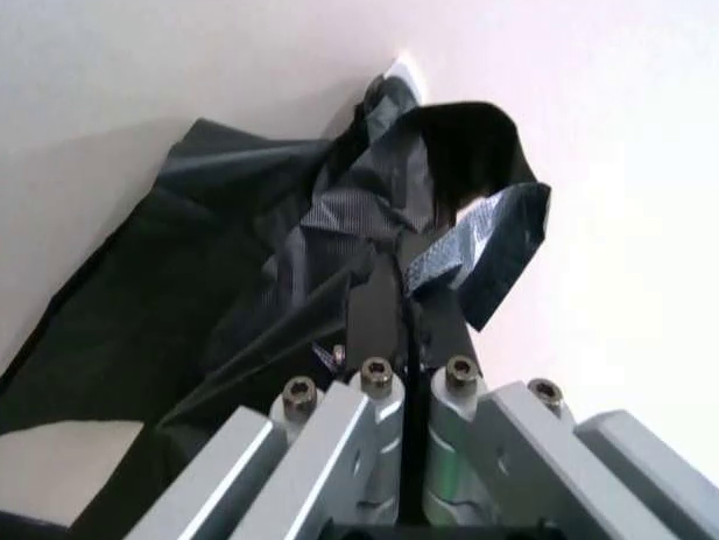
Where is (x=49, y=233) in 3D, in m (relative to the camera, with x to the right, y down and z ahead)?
(-0.276, -0.024, 0.336)

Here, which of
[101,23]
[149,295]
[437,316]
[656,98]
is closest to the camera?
[437,316]

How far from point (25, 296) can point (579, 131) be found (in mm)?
645

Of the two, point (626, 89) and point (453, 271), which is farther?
point (626, 89)

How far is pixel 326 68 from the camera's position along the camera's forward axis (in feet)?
1.19

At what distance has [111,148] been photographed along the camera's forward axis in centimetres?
32.5

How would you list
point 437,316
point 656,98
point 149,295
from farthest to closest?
point 656,98 > point 149,295 > point 437,316

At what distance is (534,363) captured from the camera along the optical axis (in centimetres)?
65.7

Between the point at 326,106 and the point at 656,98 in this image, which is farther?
the point at 656,98

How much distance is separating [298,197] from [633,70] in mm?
442

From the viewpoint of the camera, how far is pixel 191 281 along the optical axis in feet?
1.20

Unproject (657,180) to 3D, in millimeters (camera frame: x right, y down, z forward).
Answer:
(380, -86, 475)

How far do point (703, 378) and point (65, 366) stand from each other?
850mm

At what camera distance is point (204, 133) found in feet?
1.05

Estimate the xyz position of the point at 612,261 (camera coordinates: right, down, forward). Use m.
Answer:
(0.341, -0.008, 0.504)

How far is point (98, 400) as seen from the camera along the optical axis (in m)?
0.39

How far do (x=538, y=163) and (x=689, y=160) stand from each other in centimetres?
19.3

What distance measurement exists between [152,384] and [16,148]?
205 mm

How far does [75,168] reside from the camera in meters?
0.32

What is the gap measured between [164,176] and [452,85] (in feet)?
0.98

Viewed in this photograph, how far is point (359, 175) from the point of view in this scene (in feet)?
0.57

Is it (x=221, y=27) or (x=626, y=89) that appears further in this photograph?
(x=626, y=89)

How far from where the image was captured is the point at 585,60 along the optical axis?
1.502 feet
